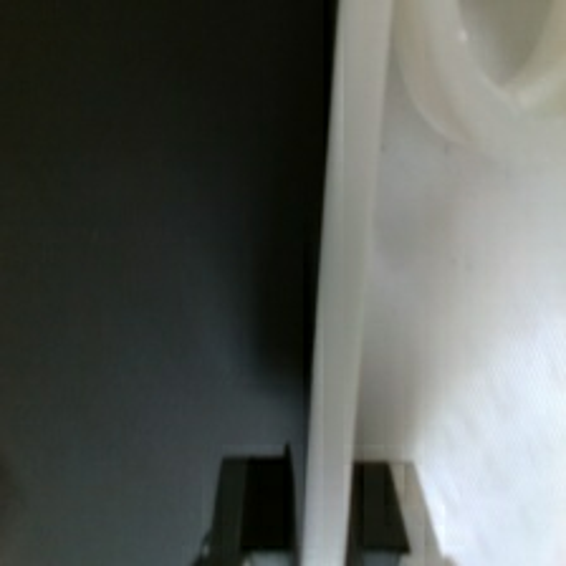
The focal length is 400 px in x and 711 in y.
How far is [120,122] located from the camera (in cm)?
9.4

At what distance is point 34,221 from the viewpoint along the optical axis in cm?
10.0

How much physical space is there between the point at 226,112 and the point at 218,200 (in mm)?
12

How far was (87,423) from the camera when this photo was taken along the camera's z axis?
0.11 metres

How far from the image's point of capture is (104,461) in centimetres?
10.8

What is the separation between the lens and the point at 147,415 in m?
0.10

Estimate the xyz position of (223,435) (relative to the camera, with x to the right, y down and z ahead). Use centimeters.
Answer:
(-1.6, 2.3, 10.3)

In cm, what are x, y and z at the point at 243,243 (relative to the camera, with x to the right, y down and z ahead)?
(-1.0, -0.5, 9.5)

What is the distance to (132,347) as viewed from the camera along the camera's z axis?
0.10 m

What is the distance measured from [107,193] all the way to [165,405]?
0.109 feet

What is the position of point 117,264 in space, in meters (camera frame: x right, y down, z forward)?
(-0.042, -0.002, 0.099)

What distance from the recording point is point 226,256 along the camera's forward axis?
0.10 metres

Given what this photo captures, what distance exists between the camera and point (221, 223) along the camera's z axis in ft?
0.31

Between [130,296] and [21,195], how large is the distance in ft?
0.10

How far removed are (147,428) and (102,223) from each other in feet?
0.10

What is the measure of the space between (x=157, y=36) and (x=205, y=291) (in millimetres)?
35

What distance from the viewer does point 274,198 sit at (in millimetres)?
92
